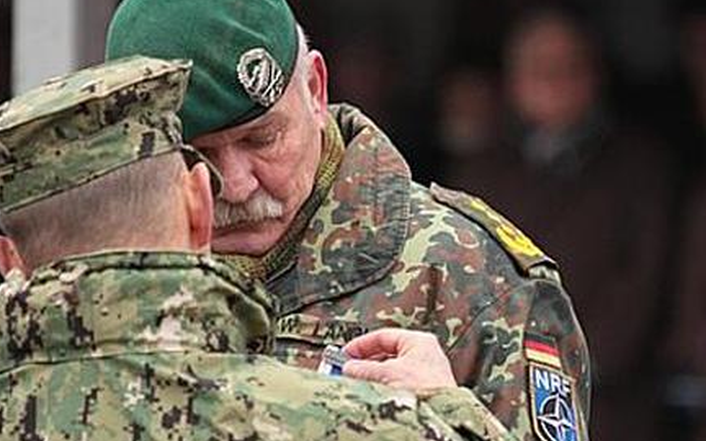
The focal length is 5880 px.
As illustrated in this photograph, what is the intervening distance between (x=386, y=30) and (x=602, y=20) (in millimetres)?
1094

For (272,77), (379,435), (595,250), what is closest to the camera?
(379,435)

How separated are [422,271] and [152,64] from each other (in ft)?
2.73

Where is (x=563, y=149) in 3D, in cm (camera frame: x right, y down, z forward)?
(51, -17, 1423)

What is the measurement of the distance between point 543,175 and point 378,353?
30.6 feet

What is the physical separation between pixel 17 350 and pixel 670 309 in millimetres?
9961

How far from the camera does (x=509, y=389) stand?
5.34 m

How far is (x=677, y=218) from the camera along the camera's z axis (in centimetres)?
1441

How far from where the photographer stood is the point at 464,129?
50.1ft

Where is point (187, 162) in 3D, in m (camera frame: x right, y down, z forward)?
(-0.14, -0.05, 4.88)

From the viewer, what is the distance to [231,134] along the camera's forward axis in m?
5.40

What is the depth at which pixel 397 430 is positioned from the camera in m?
4.58

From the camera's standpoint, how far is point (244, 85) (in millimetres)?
5339

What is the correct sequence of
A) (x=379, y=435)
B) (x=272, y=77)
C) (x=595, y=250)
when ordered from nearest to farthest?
1. (x=379, y=435)
2. (x=272, y=77)
3. (x=595, y=250)

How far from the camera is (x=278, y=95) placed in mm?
5416

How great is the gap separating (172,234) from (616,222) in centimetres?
955

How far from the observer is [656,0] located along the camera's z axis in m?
17.5

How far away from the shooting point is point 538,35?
46.7ft

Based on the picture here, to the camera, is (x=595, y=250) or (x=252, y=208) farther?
(x=595, y=250)

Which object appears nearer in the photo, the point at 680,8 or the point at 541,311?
the point at 541,311

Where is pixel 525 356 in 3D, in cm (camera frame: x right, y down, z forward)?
(16, 13, 541)

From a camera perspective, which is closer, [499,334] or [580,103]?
[499,334]

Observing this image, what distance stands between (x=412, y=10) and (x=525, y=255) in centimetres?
1199
